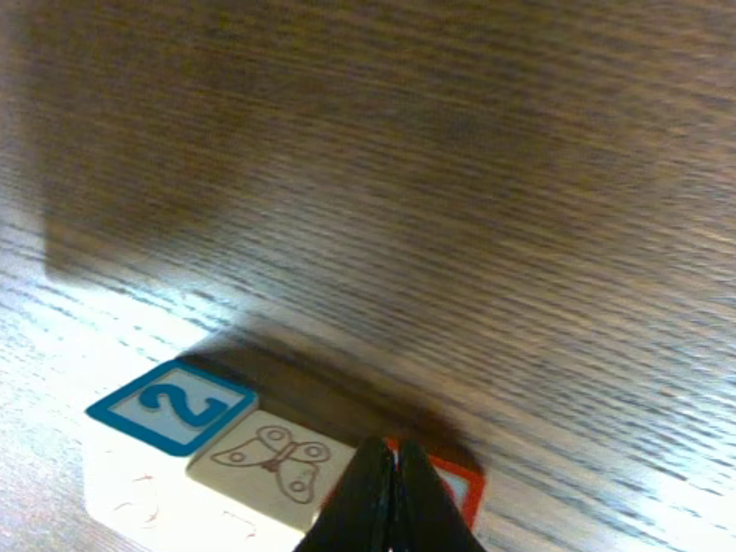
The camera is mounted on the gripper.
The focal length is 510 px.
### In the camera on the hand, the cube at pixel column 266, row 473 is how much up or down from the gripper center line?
down: 1.4 cm

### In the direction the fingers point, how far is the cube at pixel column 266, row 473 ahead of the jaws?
1.0 cm

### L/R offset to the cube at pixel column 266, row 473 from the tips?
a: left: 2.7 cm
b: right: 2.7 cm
a: left: 2.7 cm

